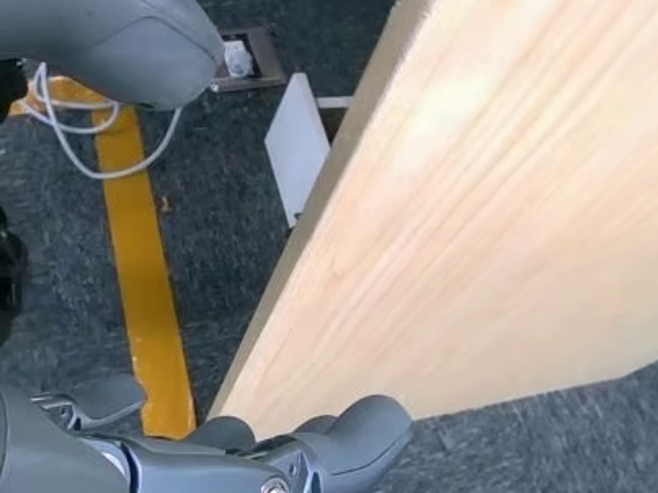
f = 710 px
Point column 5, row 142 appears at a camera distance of 86.6 cm.
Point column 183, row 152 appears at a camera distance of 94.0 cm.
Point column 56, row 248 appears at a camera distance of 82.3 cm.
